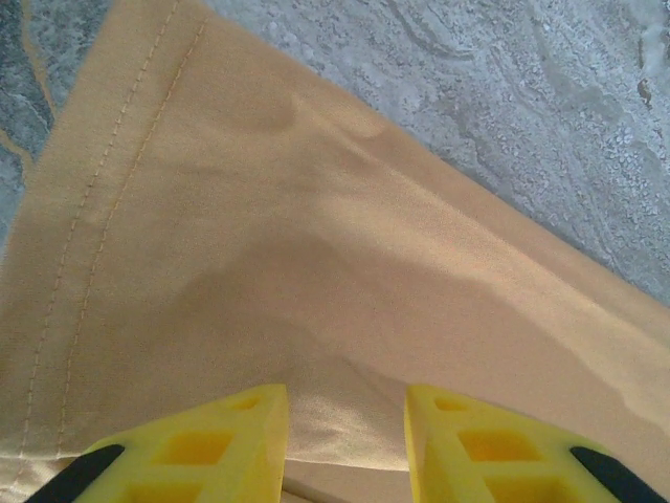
- Can you tell how far the spot at pixel 525,300 is from the camera? I need it in centimeters.
- 15.1 cm
- Let me know the depth of the spot at pixel 36,118. I need it in centimeters.
- 9.6 cm
- Between the spot at pixel 268,395 and the spot at pixel 611,92, how far is it? I need it in centimeters.
- 15.8 cm
